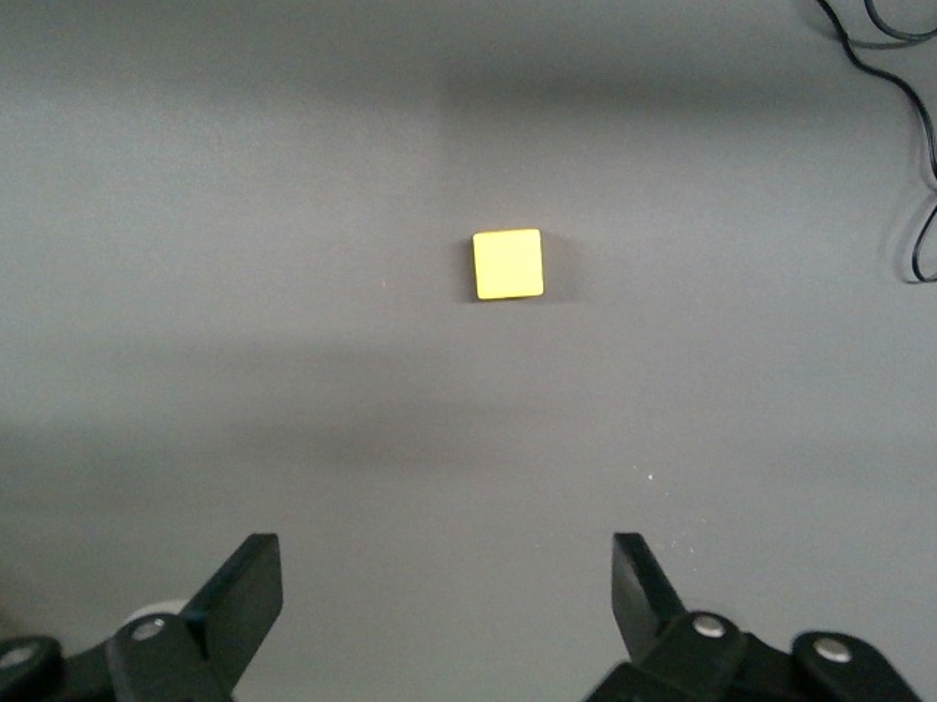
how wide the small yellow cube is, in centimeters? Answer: 5.1 centimetres
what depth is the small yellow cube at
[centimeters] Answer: 43.2 centimetres
